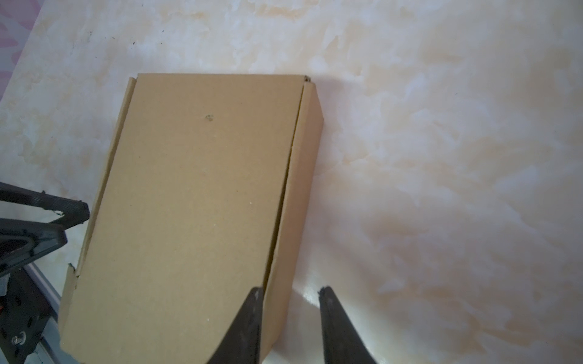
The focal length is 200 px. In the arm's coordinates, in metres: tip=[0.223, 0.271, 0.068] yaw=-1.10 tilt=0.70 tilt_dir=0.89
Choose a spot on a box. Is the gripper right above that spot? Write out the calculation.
Box: at (195, 228)
Going straight down, the gripper lands at: (314, 268)
Offset right in the picture ≈ -0.065 m
Offset up in the picture ≈ 0.030 m
Picture right, in the arm's axes = (cos(yaw), sin(yaw)) = (cos(-1.10), sin(-1.10)) = (0.454, -0.891)
Picture up, in the arm's axes = (-sin(yaw), cos(yaw)) = (0.891, 0.454)
Move = offset right × picture right + offset up × picture up = -0.065 × (0.454, -0.891) + 0.030 × (0.891, 0.454) = (-0.003, 0.072) m
Goal = tip + move = (0.223, 0.271) + (-0.003, 0.072) = (0.220, 0.343) m
Length of the move = √((-0.003)² + 0.072²) = 0.072 m
Lined up (within 0.02 m)? 0.072 ≥ 0.02, so no
